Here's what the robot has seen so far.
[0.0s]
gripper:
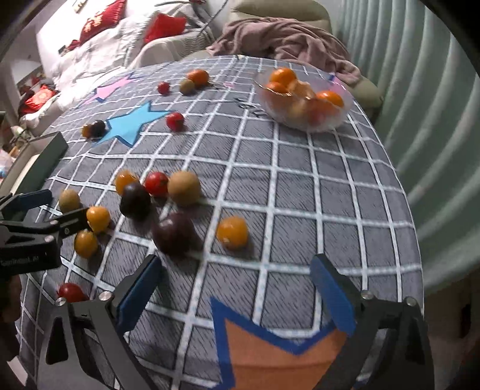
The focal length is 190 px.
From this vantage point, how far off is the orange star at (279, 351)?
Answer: 82 mm
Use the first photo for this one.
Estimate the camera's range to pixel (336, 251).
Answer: 117 mm
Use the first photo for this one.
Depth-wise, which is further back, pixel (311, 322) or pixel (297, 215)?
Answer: pixel (297, 215)
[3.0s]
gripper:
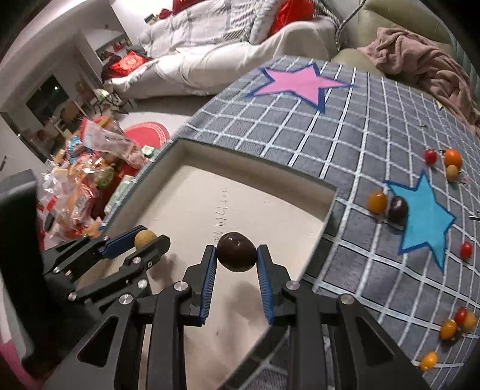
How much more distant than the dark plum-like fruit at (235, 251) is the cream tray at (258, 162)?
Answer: 72 mm
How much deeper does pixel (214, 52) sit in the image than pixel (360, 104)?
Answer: 625 mm
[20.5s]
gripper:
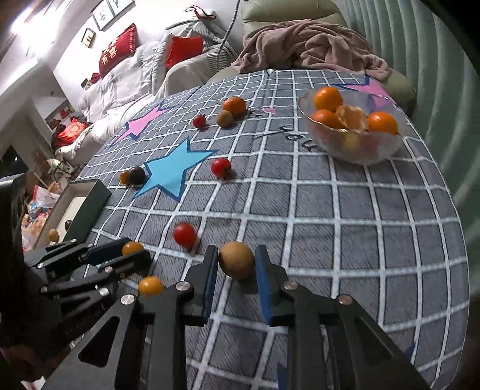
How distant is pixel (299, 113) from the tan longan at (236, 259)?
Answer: 234 mm
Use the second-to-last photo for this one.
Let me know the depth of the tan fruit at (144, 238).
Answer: 159 mm
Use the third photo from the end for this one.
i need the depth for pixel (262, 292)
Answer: 104 mm
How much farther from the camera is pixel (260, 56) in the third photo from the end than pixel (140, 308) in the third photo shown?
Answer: 595 mm
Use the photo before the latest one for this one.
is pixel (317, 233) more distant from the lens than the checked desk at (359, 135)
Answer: no
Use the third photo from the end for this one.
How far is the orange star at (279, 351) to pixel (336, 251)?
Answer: 80 mm
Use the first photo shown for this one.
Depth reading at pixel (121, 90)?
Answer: 324 mm
